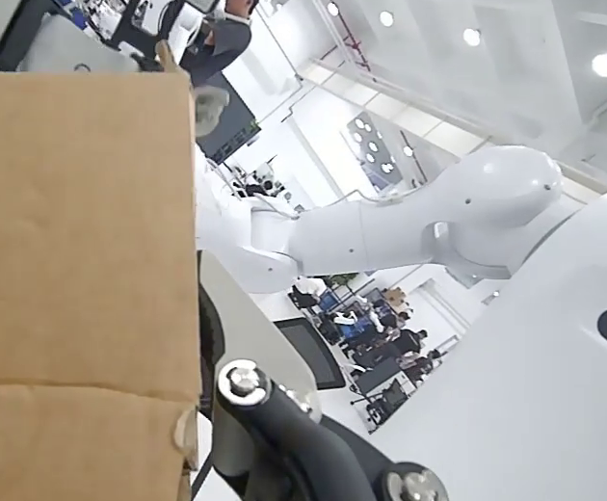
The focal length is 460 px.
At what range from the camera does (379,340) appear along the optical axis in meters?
6.259

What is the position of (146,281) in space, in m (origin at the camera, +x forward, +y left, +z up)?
(0.071, 0.025, -0.005)

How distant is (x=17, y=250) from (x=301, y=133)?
6.715 metres

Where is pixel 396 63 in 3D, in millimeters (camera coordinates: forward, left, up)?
(7241, -1331, 2737)

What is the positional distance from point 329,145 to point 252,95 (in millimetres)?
1317

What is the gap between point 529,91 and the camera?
582.9 cm

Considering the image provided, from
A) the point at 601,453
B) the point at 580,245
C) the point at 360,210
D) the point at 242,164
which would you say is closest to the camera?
the point at 601,453

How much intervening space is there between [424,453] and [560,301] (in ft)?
0.508

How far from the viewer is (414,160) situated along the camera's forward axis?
23.799ft

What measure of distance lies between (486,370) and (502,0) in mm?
5756

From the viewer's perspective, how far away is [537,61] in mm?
5424

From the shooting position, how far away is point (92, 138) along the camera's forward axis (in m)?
0.087

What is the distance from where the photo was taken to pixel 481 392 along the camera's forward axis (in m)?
0.396

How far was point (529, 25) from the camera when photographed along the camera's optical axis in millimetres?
5139

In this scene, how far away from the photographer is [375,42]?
23.931ft

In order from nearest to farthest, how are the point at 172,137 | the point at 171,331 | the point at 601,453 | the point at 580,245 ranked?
the point at 171,331 < the point at 172,137 < the point at 601,453 < the point at 580,245

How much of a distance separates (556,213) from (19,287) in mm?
511

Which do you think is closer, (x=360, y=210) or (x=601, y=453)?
(x=601, y=453)

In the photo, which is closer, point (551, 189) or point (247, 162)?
point (551, 189)

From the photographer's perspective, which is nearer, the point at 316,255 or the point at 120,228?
the point at 120,228

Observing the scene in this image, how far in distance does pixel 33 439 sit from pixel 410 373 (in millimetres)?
6155

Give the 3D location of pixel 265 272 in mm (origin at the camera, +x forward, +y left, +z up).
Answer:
(547, 44, -25)

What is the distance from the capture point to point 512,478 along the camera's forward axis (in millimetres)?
353
